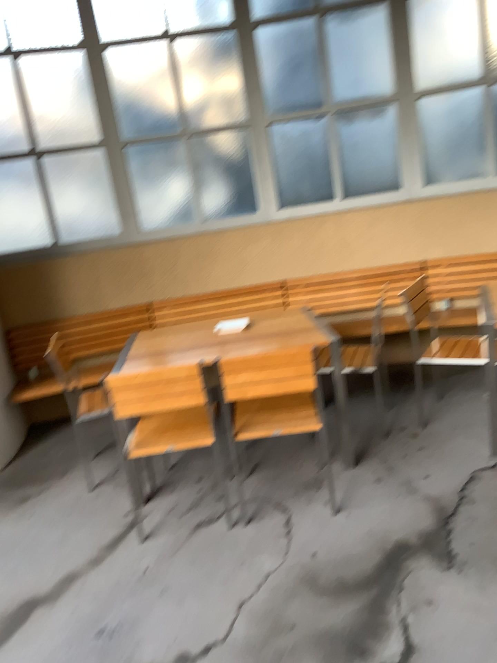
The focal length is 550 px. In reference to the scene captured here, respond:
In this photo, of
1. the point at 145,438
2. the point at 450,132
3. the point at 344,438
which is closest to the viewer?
the point at 145,438

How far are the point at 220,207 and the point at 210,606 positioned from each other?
10.1 feet

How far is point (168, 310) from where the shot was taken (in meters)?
4.37

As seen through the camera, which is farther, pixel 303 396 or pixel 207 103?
pixel 207 103

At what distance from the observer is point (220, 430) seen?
8.62 ft

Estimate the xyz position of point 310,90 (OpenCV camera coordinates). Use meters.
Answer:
(0.49, -1.80, 4.23)

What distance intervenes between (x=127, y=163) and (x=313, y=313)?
1.87m

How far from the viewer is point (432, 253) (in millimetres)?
4230

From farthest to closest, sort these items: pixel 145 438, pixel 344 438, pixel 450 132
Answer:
1. pixel 450 132
2. pixel 344 438
3. pixel 145 438

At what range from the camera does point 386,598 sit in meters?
2.05

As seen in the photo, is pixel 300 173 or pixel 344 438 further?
pixel 300 173

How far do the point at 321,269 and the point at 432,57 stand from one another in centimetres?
175

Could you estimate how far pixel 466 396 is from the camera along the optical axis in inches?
145

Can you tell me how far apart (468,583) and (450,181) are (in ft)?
10.2

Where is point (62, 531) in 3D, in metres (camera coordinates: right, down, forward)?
(-0.95, 1.06, 2.81)

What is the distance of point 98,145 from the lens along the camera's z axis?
4219mm

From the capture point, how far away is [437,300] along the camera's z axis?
4211 millimetres

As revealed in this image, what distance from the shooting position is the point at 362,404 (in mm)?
3785

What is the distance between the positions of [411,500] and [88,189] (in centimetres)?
321

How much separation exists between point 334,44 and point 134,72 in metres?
1.52

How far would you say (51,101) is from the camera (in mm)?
4070

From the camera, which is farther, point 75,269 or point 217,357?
point 75,269

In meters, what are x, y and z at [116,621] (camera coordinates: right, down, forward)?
(-0.51, 1.15, 2.13)
